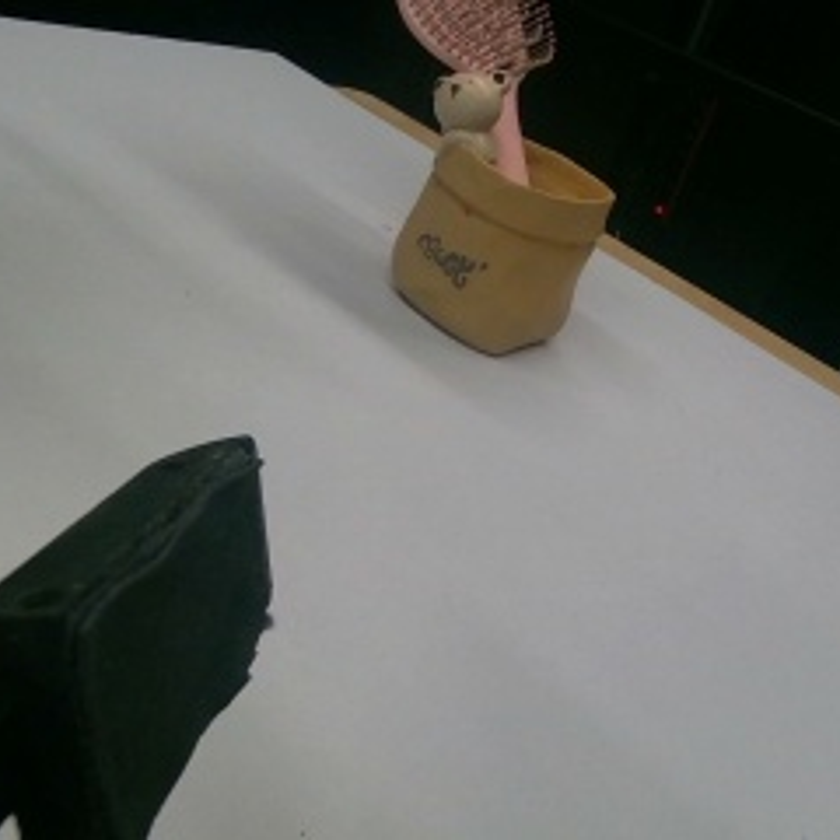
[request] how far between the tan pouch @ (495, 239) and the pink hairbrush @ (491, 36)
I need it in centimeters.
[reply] 10.6 cm
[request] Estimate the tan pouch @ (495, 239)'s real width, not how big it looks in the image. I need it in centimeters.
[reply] 7.6 cm
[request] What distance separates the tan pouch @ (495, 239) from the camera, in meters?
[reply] 0.310 m
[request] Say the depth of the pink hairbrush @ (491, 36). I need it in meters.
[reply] 0.343 m
